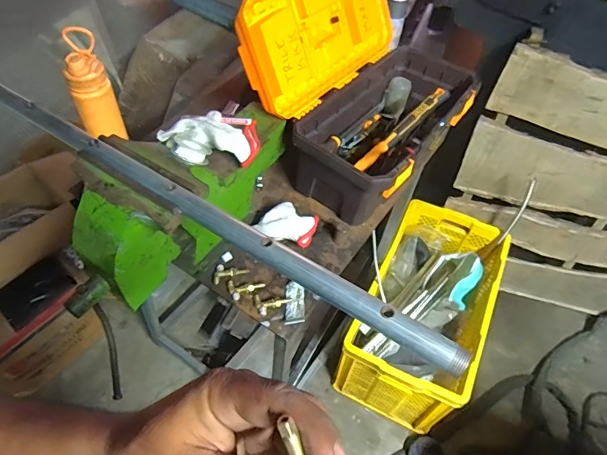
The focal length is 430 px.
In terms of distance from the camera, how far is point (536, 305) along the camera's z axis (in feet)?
5.640

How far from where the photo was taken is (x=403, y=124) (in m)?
0.900

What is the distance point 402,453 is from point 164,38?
5.422 ft

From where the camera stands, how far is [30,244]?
1.251 metres

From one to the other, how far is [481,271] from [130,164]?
4.010 ft

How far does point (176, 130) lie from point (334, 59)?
407 mm

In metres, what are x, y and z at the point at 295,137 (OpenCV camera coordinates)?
(-0.018, -0.160, 0.779)

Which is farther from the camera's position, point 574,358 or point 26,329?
point 574,358

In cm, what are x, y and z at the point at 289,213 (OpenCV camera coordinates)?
(-3.1, -2.6, 81.5)

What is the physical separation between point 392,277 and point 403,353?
28.6cm

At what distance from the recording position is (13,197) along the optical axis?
1.437 metres

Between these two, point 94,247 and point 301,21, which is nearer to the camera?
point 94,247

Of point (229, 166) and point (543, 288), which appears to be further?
point (543, 288)

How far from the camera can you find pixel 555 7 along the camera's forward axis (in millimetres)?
1195

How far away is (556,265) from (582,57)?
2.338 feet

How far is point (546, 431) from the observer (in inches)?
54.67

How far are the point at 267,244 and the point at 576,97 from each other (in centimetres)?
111.7

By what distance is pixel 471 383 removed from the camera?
1.147 m

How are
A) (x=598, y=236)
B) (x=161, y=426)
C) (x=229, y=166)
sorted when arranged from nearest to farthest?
1. (x=161, y=426)
2. (x=229, y=166)
3. (x=598, y=236)

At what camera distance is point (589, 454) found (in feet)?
4.707

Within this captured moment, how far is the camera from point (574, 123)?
1279mm

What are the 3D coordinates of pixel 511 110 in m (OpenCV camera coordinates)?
(0.595, -0.335, 1.324)

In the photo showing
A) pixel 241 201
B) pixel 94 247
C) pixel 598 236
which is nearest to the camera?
pixel 94 247
